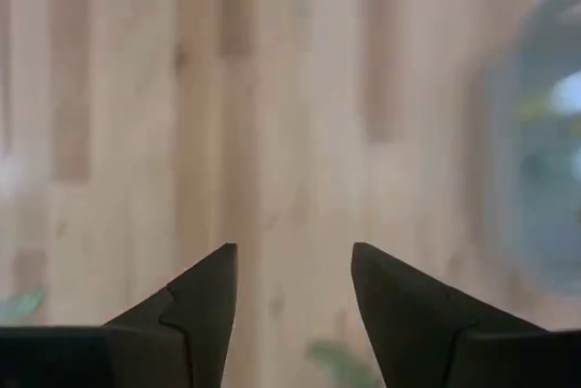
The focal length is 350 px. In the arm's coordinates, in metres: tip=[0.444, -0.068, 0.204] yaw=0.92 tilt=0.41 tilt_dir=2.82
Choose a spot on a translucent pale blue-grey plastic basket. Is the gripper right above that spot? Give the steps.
Translucent pale blue-grey plastic basket: at (542, 197)
Spot straight below the gripper: (307, 223)
Offset right in the picture: about 0.199 m
Offset up in the picture: about 0.024 m
Picture right, in the arm's axes = (cos(yaw), sin(yaw)) = (cos(0.92), sin(0.92)) = (0.606, 0.796)
Picture up, in the arm's axes = (-sin(yaw), cos(yaw)) = (-0.796, 0.606)
Move = offset right * picture right + offset up * picture up = 0.199 * (0.606, 0.796) + 0.024 * (-0.796, 0.606) = (0.101, 0.173) m
New position = tip + move = (0.444, -0.068) + (0.101, 0.173) = (0.545, 0.105) m
Length of the move = sqrt(0.101^2 + 0.173^2) = 0.200 m
Lined up (within 0.02 m)? 0.200 >= 0.02, so no
